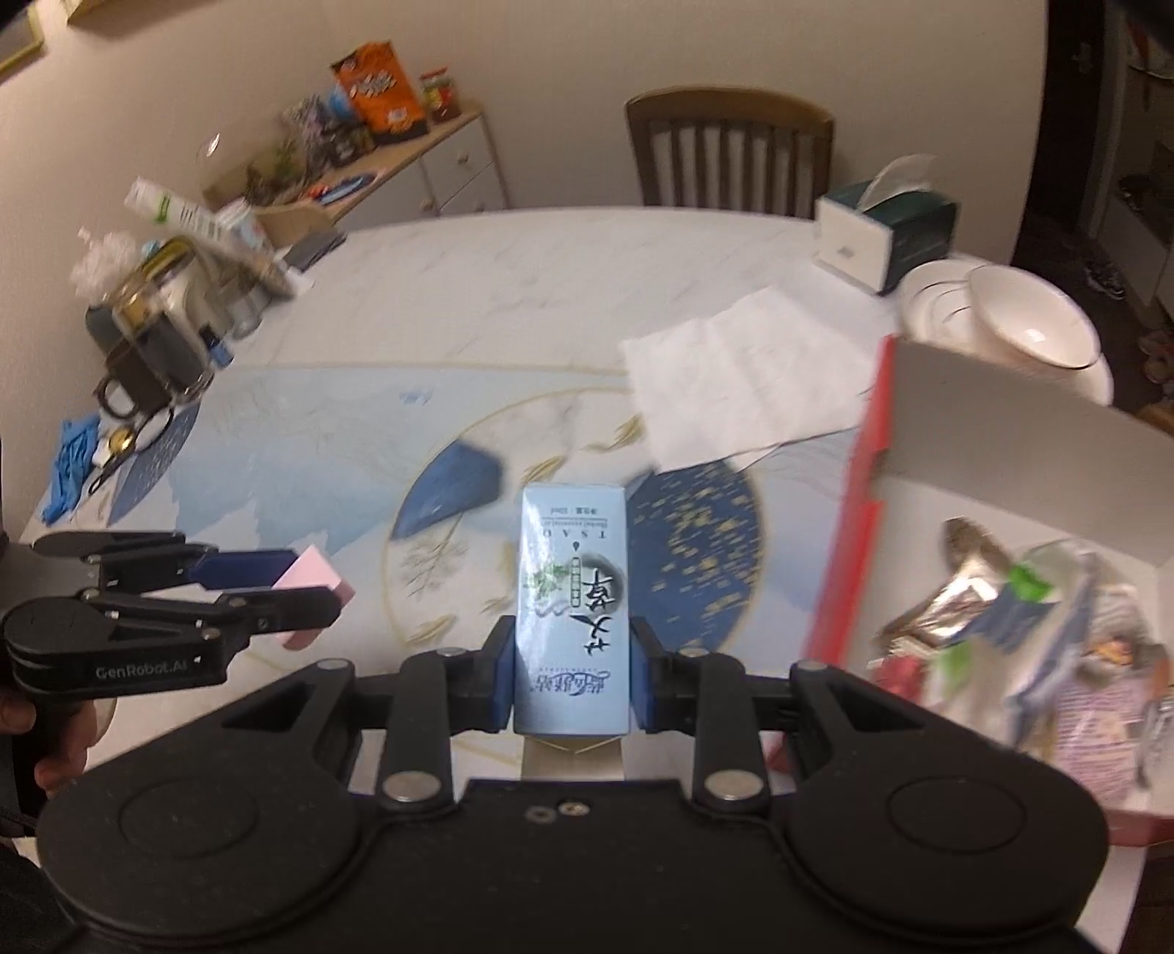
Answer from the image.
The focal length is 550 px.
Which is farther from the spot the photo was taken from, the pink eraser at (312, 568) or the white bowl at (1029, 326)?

The white bowl, it's more distant.

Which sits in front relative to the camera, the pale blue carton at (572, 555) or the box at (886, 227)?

The closer one is the pale blue carton.

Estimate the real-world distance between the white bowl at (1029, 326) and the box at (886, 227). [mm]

Somewhere around 151 mm.

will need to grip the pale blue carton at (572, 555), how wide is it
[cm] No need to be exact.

3 cm

